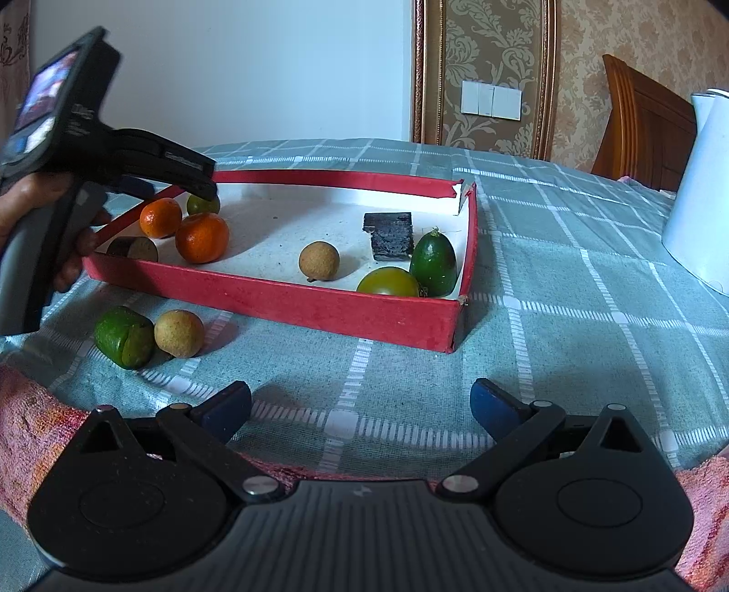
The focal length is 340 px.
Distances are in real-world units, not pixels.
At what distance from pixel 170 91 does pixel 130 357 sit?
0.963 m

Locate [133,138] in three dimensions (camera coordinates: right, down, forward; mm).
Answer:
(-151, -109, 168)

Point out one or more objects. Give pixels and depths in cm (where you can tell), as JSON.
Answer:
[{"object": "green fruit", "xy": [124, 337], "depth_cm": 14.9}, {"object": "green tomato", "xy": [387, 283], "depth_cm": 17.8}, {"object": "dark block", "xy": [390, 236], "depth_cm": 22.9}, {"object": "brown longan", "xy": [178, 333], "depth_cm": 16.1}, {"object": "white kettle", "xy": [702, 191]}, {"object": "pink towel", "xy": [27, 418]}]

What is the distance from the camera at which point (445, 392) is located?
0.518ft

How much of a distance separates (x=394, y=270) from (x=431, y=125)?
749 millimetres

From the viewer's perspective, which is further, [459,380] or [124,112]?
[124,112]

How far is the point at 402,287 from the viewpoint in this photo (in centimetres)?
17.5

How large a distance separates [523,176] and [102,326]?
542mm

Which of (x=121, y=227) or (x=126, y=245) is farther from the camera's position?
(x=121, y=227)

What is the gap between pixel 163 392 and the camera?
0.153 m

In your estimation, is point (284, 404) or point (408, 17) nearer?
point (284, 404)

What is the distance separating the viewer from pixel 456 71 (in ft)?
2.253

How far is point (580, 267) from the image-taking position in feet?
0.824

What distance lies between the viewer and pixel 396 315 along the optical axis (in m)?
0.167

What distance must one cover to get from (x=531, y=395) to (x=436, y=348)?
5.7 centimetres

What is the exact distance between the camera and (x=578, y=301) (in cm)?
21.5

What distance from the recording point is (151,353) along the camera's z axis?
0.555 ft

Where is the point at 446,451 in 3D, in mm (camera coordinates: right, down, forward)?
(37, 63, 133)
